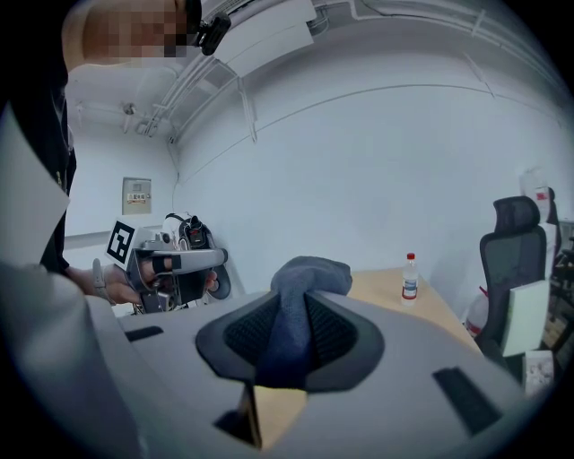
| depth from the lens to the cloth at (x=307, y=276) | 11 cm |
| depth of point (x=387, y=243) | 80 cm |
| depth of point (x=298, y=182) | 106 cm |
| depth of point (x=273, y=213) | 118 cm |
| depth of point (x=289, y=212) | 111 cm |
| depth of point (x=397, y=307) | 44 cm |
